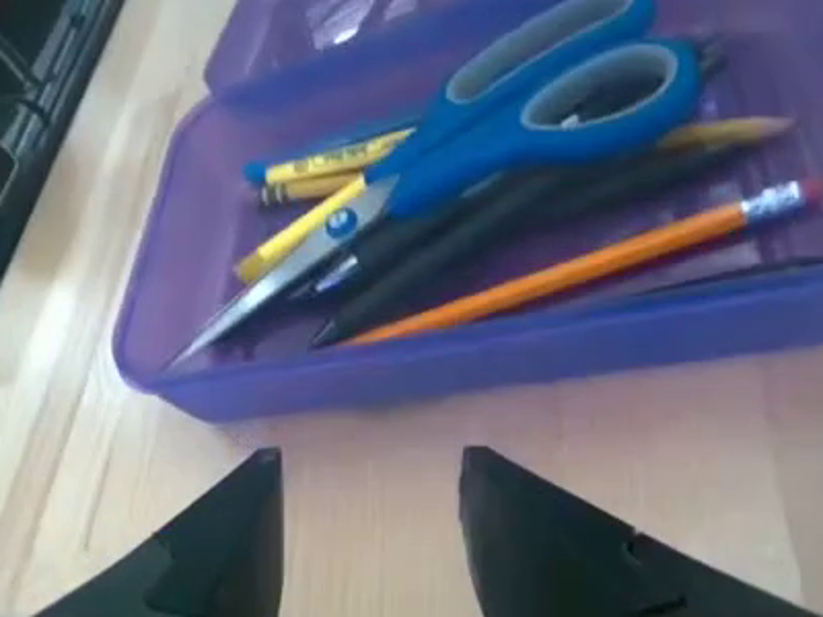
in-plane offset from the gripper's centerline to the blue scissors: 41 mm to the right, 53 mm up
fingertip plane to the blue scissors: 114 mm
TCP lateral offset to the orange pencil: 111 mm to the right
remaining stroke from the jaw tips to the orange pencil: 84 mm
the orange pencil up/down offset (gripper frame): 36 mm up
